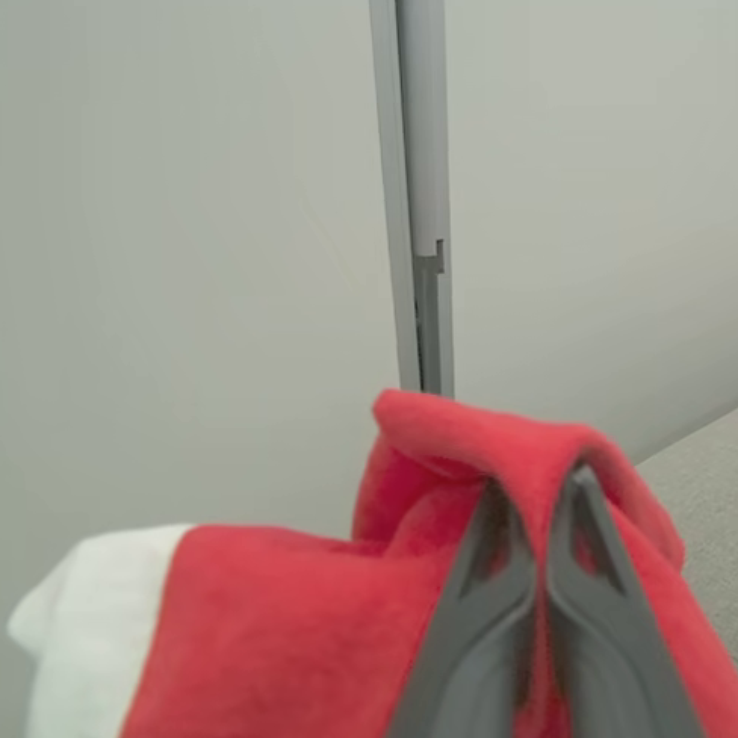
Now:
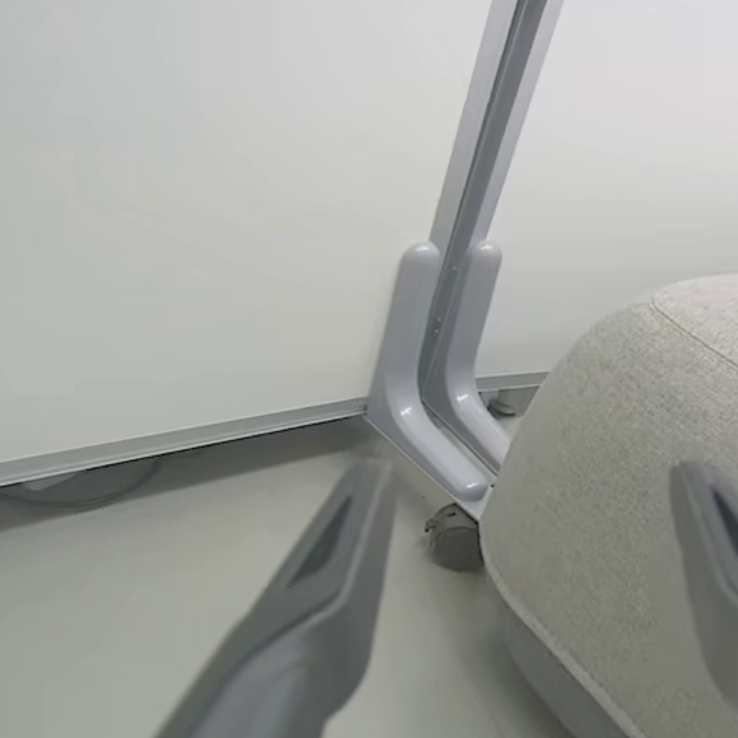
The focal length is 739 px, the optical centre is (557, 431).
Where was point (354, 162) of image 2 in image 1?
[328, 464]
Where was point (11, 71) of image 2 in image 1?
[70, 532]
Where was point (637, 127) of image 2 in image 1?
[551, 325]
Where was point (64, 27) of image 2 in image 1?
[96, 490]
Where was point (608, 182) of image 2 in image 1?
[543, 371]
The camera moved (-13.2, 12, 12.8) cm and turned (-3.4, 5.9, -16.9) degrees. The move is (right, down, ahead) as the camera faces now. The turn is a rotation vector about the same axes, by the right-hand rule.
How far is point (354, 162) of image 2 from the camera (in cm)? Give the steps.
Match in image 1: (328, 464)
Lens distortion: small
With the camera's turn undone = (328, 464) rotated by (3.4, -5.9, 16.9) degrees = (249, 339)
Disparity in y = 339 - 162 = 177 px
Pixels from centre = 339 - 431 = -92 px
Depth = (focal length * move down - pixels from centre * move ahead) / disparity = (739 * 12 - (-92) * 12.8) / 177 = (8868 - (-1177.6)) / 177 = 10045.6 / 177 = 56.8 cm
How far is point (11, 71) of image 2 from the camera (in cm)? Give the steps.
Match in image 1: (70, 532)
Lens distortion: too large to triangulate
Depth: about 38.1 cm
